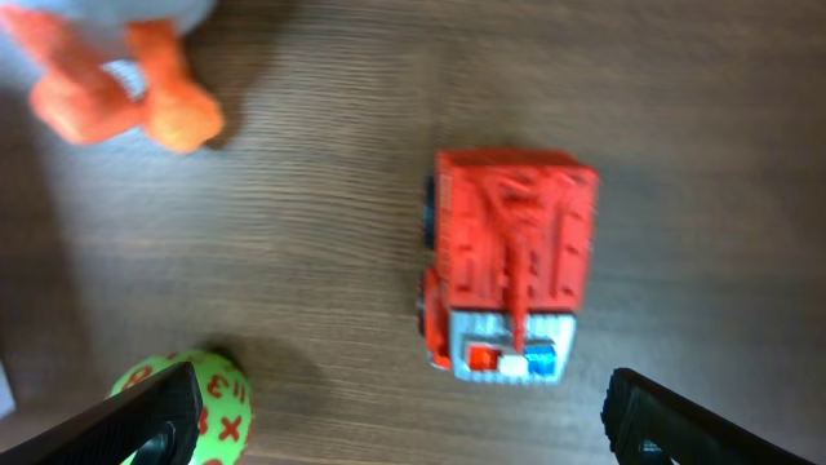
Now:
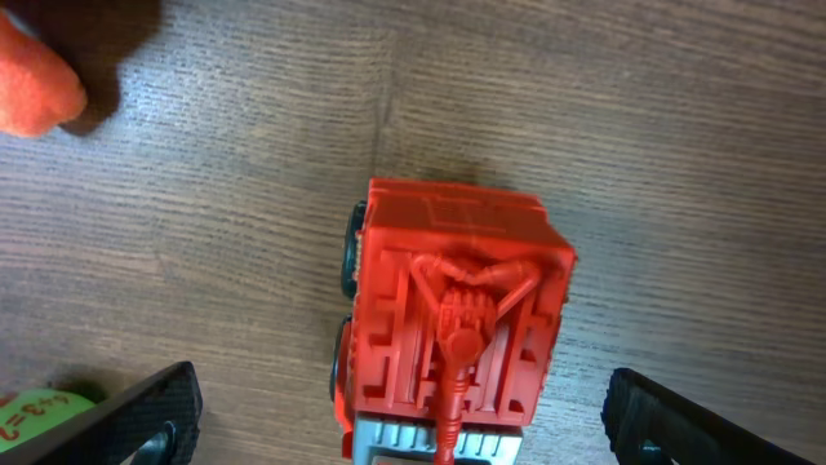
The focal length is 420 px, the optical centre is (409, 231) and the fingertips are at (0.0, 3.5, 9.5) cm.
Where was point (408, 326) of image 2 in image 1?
[484, 235]
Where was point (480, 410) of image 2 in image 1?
[541, 297]
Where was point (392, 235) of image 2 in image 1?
[467, 171]
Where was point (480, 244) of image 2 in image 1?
[528, 171]
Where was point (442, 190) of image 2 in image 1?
[493, 151]
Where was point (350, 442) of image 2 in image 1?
[447, 336]
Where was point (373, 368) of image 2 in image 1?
[462, 270]
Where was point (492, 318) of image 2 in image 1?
[543, 220]
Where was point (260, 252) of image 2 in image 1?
[351, 225]
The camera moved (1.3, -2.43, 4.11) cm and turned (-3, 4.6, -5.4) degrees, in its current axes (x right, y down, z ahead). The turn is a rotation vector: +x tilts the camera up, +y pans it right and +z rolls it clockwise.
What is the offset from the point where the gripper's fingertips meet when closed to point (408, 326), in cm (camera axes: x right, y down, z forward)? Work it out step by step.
Match in image 1: (484, 235)
Lens distortion: small
Corrected for the turn = (484, 235) rotated by (3, -4.6, 5.4) degrees = (450, 218)
Parallax in y = 218 - 326 = -108 px
Pixels from centre = 218 - 231 = -13 px
Depth = (focal length * move down - pixels from centre * move ahead) / parallax = (420 * (-2.43) - (-13) * 4.11) / (-108) = (-1020.6 - (-53.43)) / (-108) = -967.17 / (-108) = 9.0 cm
Right of the camera = (x - centre x) * depth / focal length = (408 - 409) * 9.0 / 420 = 0.0 cm
Down from the camera = (y - centre y) * depth / focal length = (326 - 231) * 9.0 / 420 = 2.0 cm
From the fingertips = (right, down, depth) - fingertips = (0.0, 2.0, 9.0) - (0.0, 3.5, 9.5) = (0.0, -1.5, -0.5) cm
Between the fingers? maybe
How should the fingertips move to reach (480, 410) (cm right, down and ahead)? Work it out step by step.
Match in image 1: (541, 297)
Lens distortion: small
Corrected for the turn = (541, 297) rotated by (3, -4.6, 5.4) degrees = (498, 284)
Parallax in y = 284 - 410 = -126 px
Pixels from centre = 284 - 231 = 53 px
Depth = (focal length * move down - pixels from centre * move ahead) / parallax = (420 * (-2.43) - 53 * 4.11) / (-126) = (-1020.6 - 217.83) / (-126) = -1238.43 / (-126) = 9.8 cm
Right of the camera = (x - centre x) * depth / focal length = (480 - 409) * 9.8 / 420 = 1.7 cm
Down from the camera = (y - centre y) * depth / focal length = (410 - 231) * 9.8 / 420 = 4.2 cm
From the fingertips = (right, down, depth) - fingertips = (1.7, 4.2, 9.8) - (0.0, 3.5, 9.5) = (1.7, 0.7, 0.3) cm
Between the fingers? yes
